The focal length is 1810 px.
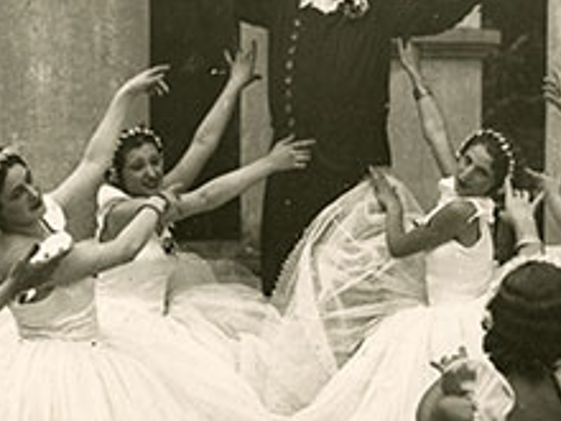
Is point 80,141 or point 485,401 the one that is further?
point 80,141

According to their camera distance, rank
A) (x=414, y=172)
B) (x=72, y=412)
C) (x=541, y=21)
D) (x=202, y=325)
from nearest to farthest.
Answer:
(x=72, y=412)
(x=202, y=325)
(x=414, y=172)
(x=541, y=21)

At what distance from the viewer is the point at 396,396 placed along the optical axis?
6782 millimetres

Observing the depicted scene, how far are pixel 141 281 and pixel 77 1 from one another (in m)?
1.28

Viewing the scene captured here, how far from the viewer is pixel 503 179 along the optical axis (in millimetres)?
7179

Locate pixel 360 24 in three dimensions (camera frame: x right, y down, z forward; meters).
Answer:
(0.37, -0.86, 8.38)

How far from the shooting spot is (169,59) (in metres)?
14.8

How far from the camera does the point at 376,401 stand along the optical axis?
22.3ft

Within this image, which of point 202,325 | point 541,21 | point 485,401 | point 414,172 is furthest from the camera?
point 541,21

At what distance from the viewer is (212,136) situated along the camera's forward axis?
742 centimetres

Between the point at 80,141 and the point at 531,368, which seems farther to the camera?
the point at 80,141

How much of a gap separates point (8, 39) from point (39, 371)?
2.24m

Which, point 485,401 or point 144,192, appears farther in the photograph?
point 144,192

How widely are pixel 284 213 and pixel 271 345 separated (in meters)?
1.26

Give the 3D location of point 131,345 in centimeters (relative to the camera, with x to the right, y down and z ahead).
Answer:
(-52, 48, 640)

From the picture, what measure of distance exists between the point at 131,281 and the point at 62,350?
1.37 m

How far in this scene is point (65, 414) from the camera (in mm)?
5972

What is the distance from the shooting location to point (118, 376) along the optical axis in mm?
6124

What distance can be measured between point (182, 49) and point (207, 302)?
7246 millimetres

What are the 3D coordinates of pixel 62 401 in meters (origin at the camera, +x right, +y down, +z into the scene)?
(-0.71, 0.63, 6.00)

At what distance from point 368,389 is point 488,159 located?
1029 mm

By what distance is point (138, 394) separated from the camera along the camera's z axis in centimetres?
610

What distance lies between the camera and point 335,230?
7928 millimetres
